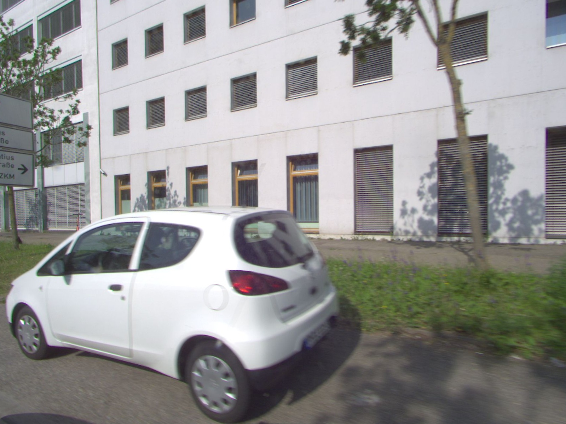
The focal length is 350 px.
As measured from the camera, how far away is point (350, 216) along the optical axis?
1248 cm

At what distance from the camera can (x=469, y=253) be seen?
8741mm

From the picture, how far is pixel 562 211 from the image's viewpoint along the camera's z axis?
1014 centimetres

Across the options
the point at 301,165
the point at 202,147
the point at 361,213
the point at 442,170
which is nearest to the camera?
the point at 442,170

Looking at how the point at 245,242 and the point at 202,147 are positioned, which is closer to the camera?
the point at 245,242

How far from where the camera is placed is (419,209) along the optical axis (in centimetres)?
1138

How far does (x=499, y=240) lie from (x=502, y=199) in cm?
117

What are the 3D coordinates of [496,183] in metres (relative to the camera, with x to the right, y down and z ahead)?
(6.21, -0.80, 10.39)

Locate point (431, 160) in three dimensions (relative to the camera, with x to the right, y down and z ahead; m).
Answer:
(4.69, -1.57, 11.20)

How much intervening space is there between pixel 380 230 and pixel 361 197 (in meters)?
1.28

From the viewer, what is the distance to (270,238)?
2.88 metres

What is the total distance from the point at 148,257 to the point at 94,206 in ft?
64.2

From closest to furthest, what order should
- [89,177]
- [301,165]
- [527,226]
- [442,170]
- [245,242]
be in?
[245,242] < [527,226] < [442,170] < [301,165] < [89,177]

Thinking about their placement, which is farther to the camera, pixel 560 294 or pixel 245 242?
pixel 560 294

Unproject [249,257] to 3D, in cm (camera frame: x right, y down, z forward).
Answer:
(-25, 33, 257)

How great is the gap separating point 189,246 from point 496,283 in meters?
4.16

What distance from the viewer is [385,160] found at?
12435mm

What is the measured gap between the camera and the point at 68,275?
323 centimetres

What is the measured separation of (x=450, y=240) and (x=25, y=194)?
27.1 metres

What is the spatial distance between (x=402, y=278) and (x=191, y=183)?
13.0m

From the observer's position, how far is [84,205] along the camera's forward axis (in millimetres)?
20768

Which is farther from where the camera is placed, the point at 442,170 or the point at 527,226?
the point at 442,170

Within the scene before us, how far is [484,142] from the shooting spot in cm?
1105
